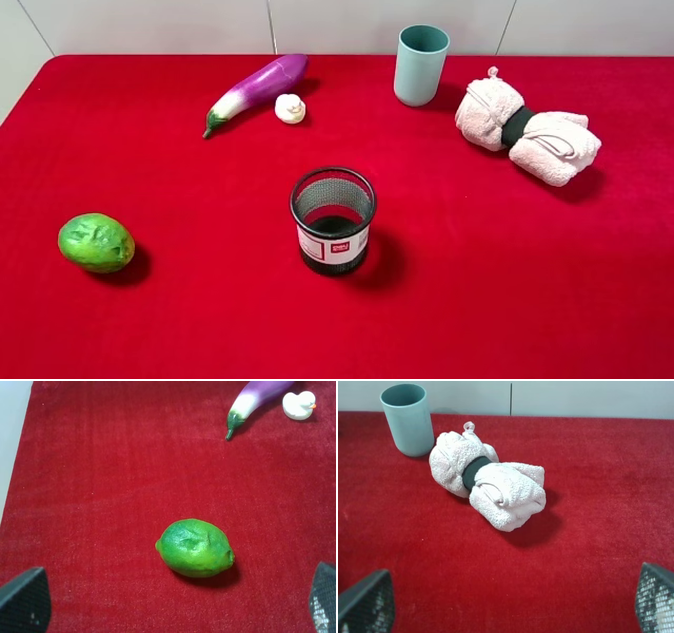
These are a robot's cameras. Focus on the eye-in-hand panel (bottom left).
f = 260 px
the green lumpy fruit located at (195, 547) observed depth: 31 cm
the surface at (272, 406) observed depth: 54 cm
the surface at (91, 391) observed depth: 63 cm
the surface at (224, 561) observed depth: 31 cm
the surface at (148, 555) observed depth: 36 cm
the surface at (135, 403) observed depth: 59 cm
